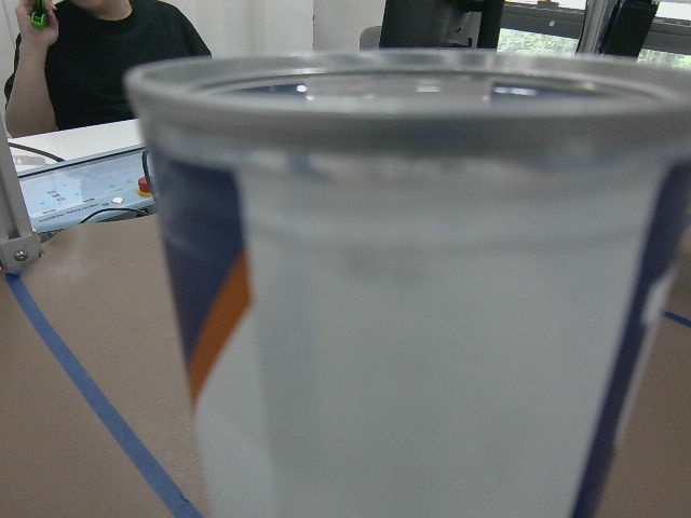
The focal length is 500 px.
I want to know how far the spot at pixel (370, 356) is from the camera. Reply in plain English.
The depth is 129 mm.
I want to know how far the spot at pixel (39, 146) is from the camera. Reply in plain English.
The depth is 961 mm.
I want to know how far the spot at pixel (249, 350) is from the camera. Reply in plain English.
The depth is 139 mm.
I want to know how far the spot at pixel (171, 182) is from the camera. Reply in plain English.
The depth is 151 mm.
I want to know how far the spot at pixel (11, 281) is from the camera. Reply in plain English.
The depth is 415 mm.
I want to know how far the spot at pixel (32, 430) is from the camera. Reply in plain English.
The depth is 294 mm.
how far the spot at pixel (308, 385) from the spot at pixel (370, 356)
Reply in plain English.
It's about 19 mm.
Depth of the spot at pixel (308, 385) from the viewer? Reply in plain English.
The spot at pixel (308, 385) sits about 132 mm away.
